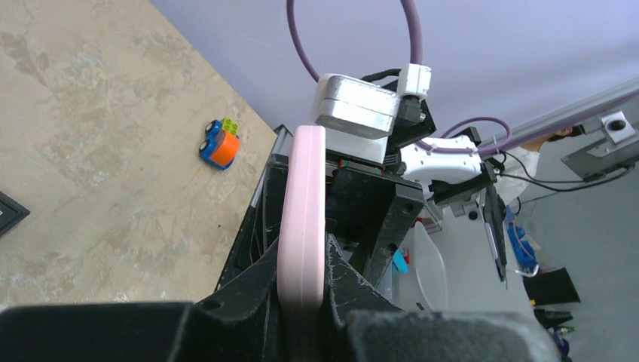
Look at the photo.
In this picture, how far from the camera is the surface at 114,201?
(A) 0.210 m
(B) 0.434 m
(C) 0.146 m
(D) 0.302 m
B
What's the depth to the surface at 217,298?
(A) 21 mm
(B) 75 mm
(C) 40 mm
B
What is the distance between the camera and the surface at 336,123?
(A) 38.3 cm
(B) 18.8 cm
B
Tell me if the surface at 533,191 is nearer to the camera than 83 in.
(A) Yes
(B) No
B
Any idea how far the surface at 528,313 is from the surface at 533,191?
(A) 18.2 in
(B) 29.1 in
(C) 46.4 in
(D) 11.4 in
C
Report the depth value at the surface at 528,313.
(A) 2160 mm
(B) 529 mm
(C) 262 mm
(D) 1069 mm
A
